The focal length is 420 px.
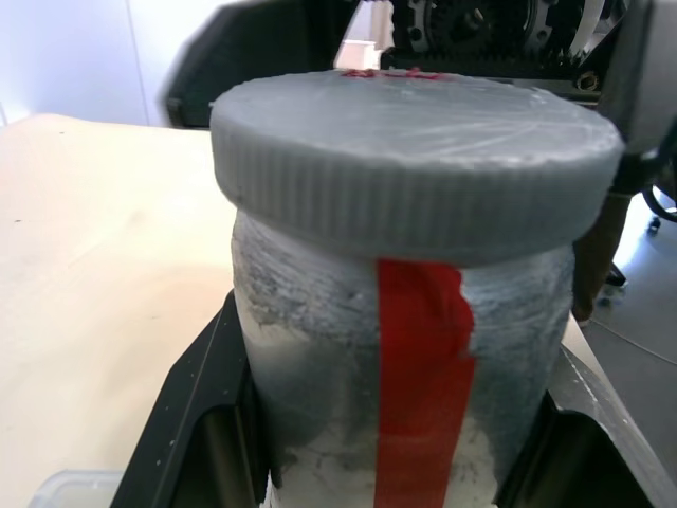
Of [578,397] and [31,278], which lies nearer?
[578,397]

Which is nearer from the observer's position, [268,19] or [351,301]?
[351,301]

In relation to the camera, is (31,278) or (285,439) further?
(31,278)

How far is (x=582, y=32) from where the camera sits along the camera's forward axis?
108 mm

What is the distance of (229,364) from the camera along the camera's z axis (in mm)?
63

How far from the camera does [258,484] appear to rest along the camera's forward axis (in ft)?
0.217

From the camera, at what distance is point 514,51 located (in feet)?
0.375

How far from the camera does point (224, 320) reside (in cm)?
7.1

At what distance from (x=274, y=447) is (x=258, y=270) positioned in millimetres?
30

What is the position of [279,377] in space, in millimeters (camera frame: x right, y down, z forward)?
(-8, 17, 58)

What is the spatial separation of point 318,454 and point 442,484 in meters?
0.019

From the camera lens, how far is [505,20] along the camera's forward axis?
0.366 ft

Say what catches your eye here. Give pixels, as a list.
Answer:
- lid [414, 158]

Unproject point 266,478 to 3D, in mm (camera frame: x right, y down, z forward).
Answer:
(-12, 37, 68)

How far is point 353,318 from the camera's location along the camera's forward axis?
2.11 inches

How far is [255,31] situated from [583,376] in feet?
0.263

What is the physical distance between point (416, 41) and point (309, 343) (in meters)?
0.104

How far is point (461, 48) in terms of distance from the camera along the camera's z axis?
0.385 ft
